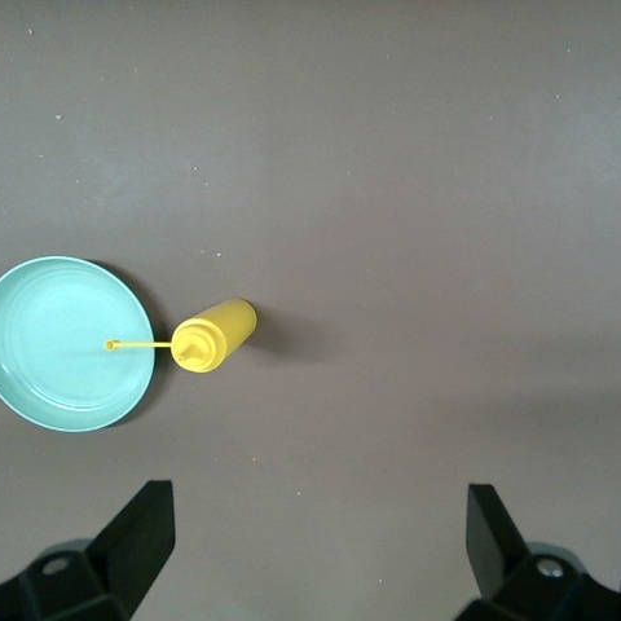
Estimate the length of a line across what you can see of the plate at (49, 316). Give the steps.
Real span ≈ 19.6 cm
Edge pixels: (65, 258), (65, 430)
Apparent span = 430 - 258 = 172 px
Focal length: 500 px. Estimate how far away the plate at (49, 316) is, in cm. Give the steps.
Depth = focal length * real span / apparent span = 500 * 19.6 / 172 = 57.0 cm
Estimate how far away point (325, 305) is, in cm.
56.1
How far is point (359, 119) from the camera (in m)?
0.530
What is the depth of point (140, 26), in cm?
52.0
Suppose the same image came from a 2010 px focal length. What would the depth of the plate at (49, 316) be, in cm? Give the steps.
Depth = focal length * real span / apparent span = 2010 * 19.6 / 172 = 229.0 cm
